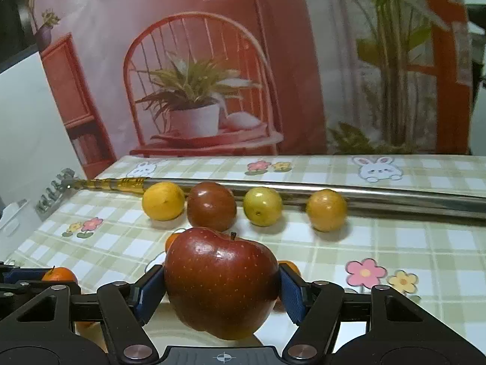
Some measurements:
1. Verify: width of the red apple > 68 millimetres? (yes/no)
no
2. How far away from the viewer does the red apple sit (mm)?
113 millimetres
